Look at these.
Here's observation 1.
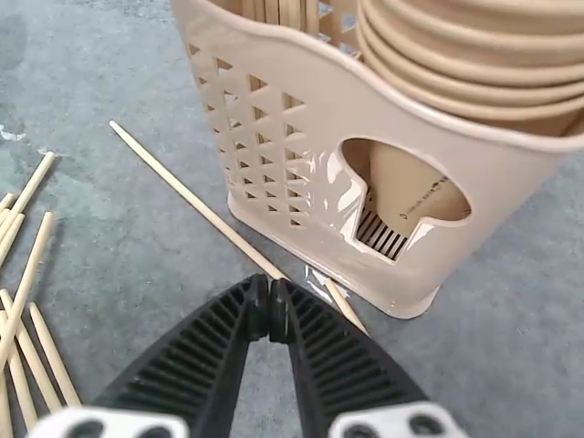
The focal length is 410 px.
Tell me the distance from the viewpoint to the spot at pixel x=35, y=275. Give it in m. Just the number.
0.251

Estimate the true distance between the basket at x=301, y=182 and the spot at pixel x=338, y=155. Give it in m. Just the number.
0.038

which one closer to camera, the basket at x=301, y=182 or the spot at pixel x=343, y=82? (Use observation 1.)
spot at pixel x=343, y=82

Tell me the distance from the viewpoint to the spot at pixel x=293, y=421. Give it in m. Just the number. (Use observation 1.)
0.214

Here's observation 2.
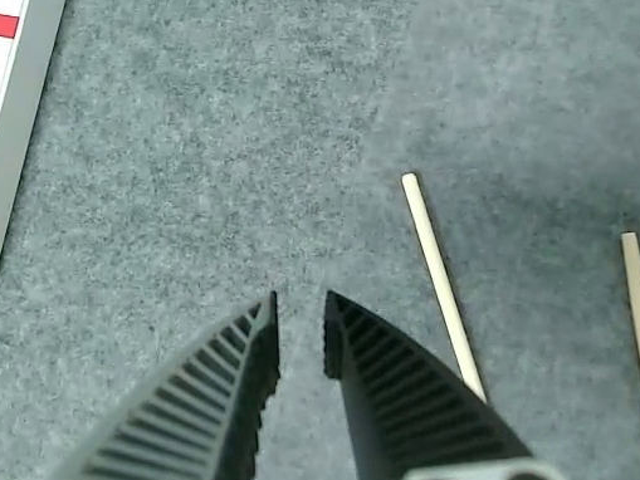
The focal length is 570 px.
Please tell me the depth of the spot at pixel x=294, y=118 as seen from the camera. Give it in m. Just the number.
0.235

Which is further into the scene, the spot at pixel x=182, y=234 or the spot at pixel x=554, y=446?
spot at pixel x=182, y=234

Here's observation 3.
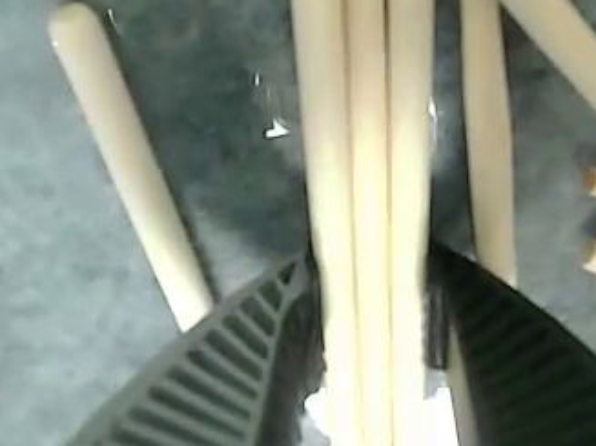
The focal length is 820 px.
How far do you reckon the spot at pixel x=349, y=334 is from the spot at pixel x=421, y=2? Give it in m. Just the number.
0.049

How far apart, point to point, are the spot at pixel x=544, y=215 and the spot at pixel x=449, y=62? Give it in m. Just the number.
0.029

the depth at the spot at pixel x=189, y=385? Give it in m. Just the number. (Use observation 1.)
0.085

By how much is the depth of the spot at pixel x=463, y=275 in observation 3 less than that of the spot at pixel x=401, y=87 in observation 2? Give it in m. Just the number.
0.114

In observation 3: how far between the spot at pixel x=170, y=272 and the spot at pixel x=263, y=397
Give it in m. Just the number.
0.026

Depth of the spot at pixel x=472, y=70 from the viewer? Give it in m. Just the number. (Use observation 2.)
0.221

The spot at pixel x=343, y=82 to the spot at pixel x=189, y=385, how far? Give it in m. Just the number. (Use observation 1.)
0.087

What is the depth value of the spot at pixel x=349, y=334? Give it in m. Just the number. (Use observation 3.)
0.116

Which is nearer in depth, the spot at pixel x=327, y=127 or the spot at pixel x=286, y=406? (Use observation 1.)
spot at pixel x=327, y=127

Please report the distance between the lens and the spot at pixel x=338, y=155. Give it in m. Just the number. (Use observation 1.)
0.149

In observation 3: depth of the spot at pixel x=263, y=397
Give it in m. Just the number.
0.096

